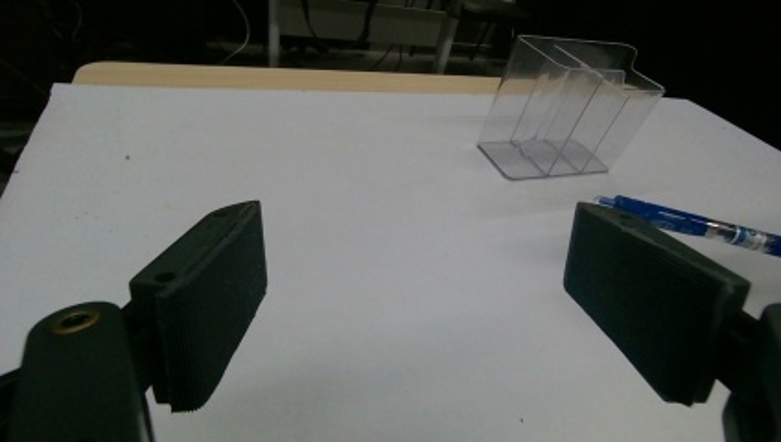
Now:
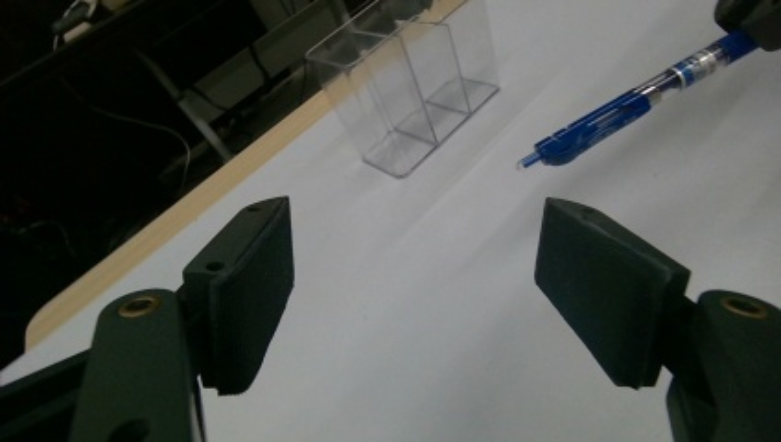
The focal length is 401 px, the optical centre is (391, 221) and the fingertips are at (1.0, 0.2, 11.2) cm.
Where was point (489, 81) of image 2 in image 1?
[603, 161]
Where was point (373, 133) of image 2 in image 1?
[500, 133]
